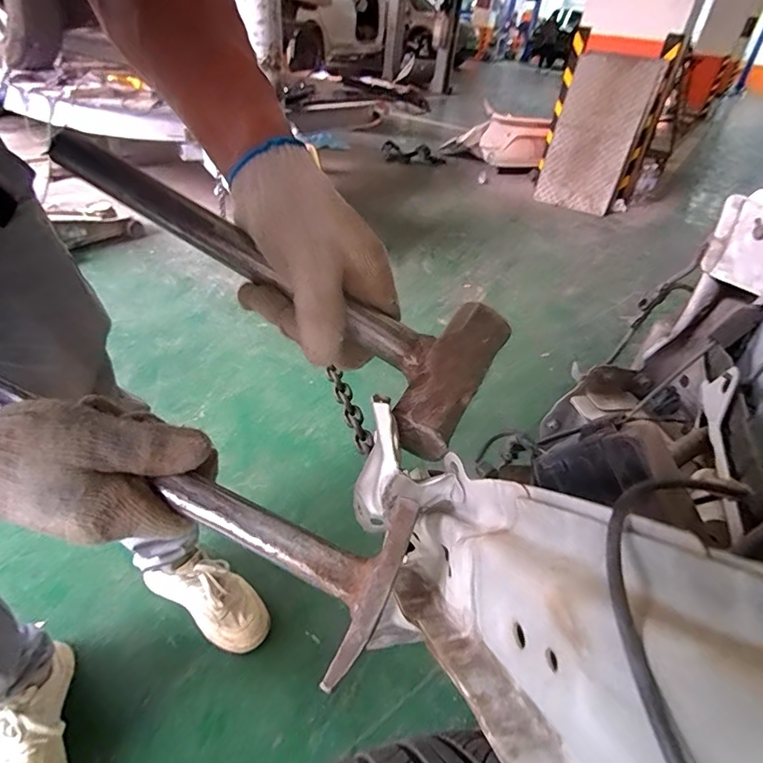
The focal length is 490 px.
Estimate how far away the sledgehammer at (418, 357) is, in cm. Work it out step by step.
Edges: (47, 152), (486, 374)
Physical span parallel to the image plane ≈ 31.8 cm
Apparent span = √((486 − 47)² + (374 − 152)²) = 492 px
Distance = focal length × physical span ÷ apparent span = 490 × 31.8 ÷ 492 = 31.7 cm
